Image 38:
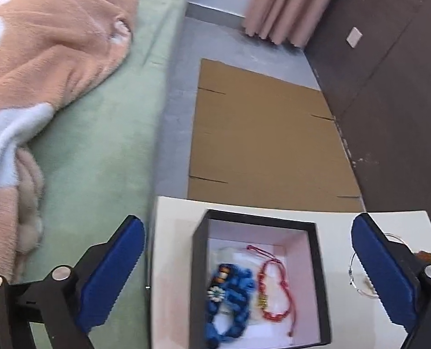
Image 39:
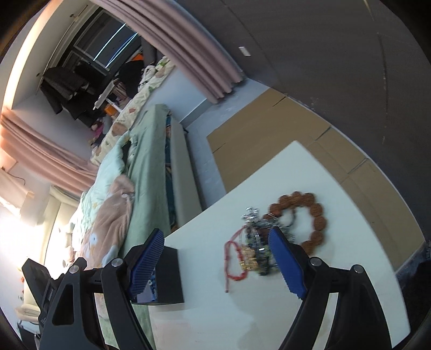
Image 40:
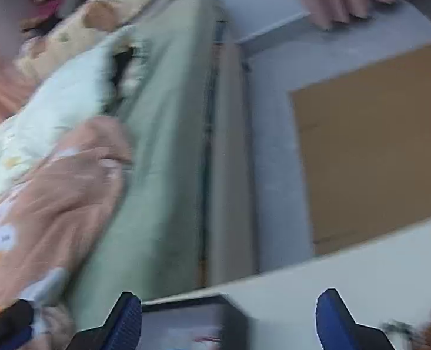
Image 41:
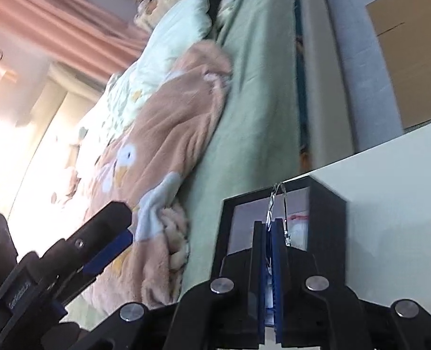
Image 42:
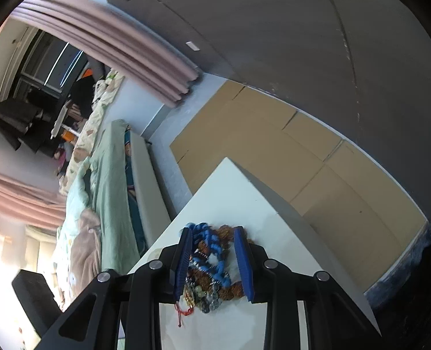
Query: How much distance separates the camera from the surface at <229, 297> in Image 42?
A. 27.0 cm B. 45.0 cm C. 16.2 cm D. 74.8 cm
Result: C
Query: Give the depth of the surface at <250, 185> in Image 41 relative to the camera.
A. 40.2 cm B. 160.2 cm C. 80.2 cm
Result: A
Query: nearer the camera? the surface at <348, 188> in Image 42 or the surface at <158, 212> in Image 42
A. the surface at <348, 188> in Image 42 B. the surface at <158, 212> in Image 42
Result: A
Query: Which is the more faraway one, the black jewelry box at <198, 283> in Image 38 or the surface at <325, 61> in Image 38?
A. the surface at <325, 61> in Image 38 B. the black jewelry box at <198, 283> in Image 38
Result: A
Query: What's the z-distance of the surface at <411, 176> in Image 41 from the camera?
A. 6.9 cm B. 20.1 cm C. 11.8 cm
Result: B
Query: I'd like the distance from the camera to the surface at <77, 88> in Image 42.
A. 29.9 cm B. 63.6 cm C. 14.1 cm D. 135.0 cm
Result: D
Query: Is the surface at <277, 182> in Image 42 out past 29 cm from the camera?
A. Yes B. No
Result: A
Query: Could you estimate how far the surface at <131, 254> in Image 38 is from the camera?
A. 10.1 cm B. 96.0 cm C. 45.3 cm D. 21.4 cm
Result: A
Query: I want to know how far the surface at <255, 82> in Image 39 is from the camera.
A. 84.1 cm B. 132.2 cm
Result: B
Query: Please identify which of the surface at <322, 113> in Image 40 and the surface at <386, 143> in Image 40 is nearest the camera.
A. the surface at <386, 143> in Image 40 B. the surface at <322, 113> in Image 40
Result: A
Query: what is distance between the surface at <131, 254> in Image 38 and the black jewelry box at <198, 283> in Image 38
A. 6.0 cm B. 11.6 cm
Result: B
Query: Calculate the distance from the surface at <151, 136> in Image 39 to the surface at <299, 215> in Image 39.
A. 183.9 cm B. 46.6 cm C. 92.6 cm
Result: C
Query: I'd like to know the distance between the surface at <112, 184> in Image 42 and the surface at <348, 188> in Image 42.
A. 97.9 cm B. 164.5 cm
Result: A
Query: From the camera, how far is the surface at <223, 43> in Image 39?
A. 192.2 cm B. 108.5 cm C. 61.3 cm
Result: B
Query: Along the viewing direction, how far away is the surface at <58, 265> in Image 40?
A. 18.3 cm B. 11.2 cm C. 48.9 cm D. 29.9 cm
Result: C
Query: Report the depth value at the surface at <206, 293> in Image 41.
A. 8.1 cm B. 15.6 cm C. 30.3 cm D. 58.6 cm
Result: A
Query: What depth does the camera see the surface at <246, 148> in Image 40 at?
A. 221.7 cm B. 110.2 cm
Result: B
